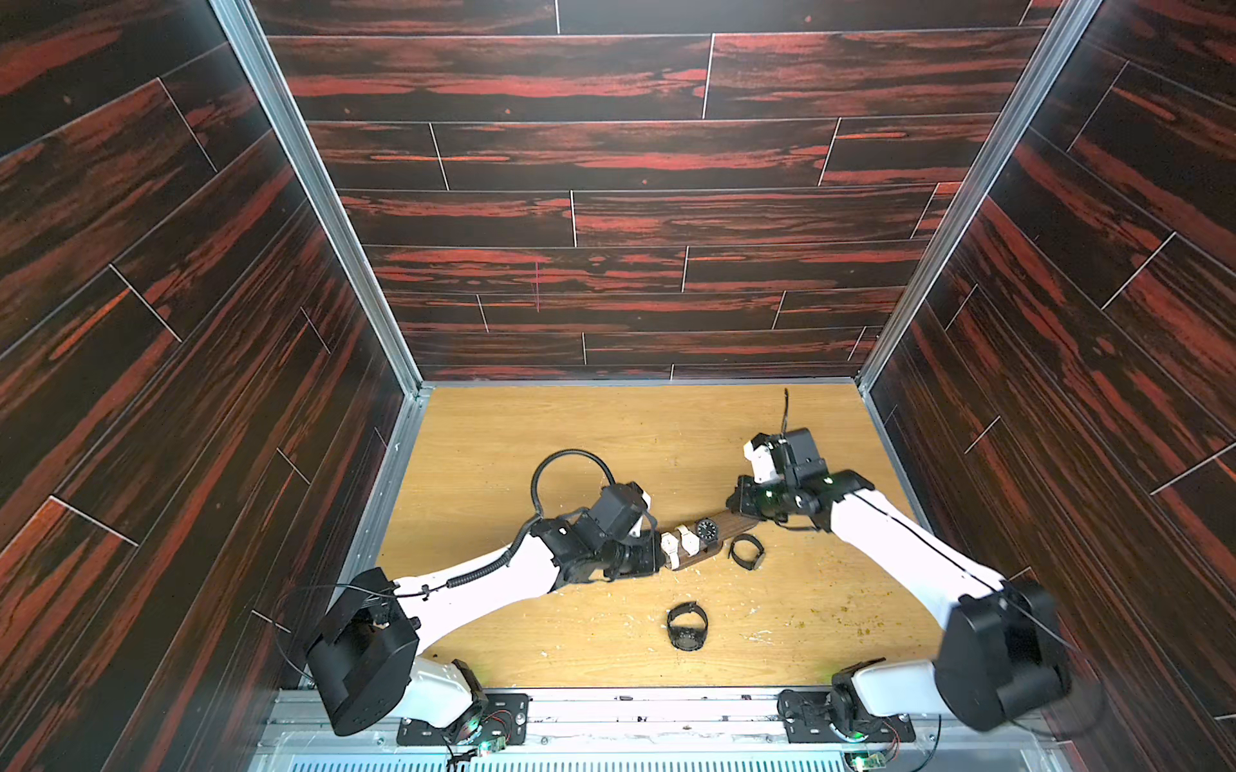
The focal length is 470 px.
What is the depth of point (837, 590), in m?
0.887
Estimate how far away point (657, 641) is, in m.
0.834
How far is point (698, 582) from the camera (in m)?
0.899
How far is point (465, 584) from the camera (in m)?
0.483
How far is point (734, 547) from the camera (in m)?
0.932
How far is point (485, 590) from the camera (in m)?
0.493
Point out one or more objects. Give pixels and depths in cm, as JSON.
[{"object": "black watch by stand", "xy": [732, 552], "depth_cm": 92.3}]
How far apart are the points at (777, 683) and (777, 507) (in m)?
0.313
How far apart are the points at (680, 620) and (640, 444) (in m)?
0.403
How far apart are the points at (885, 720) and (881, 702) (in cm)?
18.9
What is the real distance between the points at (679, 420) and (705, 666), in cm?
54.6
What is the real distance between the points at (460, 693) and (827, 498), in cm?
53.7
